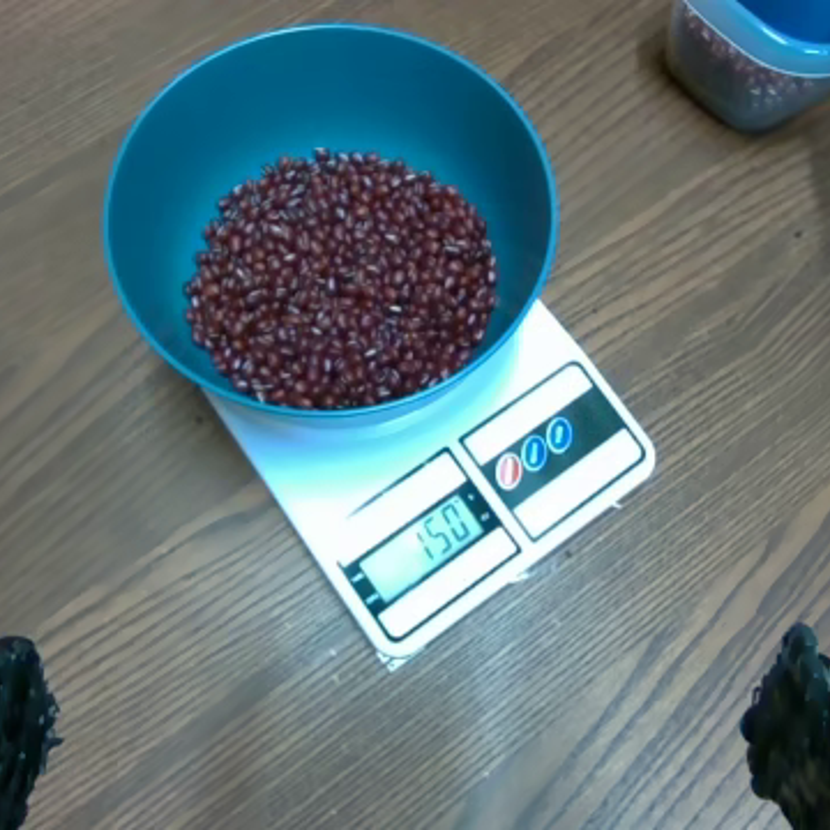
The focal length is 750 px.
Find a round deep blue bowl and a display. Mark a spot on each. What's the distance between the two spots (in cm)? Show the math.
Round deep blue bowl: at (349, 88), depth ≈ 32.4 cm
Display: at (446, 531), depth ≈ 32.2 cm
Offset in the image plane ≈ 19.6 cm
Depth offset = 32.4 - 32.2 = 0.2 cm
Total distance = √(offset in the image plane² + depth offset²) = √(19.6² + 0.2²) = 19.6 cm
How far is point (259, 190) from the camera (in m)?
0.337
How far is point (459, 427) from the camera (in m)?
0.333
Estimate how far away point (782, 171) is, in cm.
40.8
